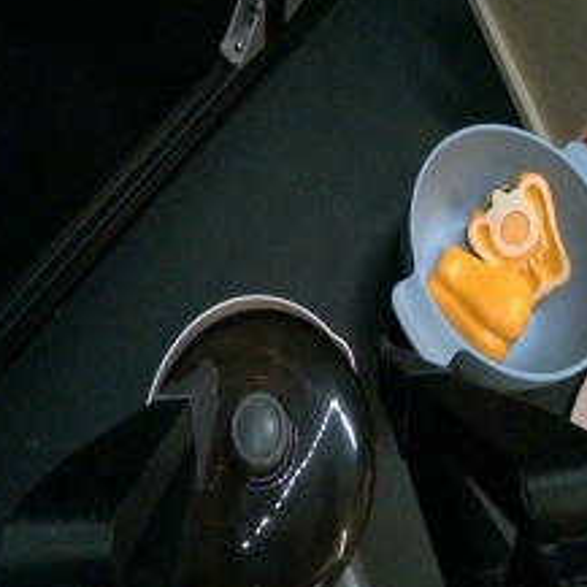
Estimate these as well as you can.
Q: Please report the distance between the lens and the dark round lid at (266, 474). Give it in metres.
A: From the lens, the dark round lid at (266, 474) is about 0.18 m away.
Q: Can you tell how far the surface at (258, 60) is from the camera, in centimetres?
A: The z-distance from the camera to the surface at (258, 60) is 31 cm.
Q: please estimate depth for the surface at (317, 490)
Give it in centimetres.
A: The surface at (317, 490) appears at a camera distance of 19 cm.
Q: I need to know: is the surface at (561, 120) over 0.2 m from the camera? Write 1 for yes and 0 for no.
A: 1
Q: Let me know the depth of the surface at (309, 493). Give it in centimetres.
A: The distance between the lens and the surface at (309, 493) is 19 cm.
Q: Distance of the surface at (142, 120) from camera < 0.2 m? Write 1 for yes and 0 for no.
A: 0
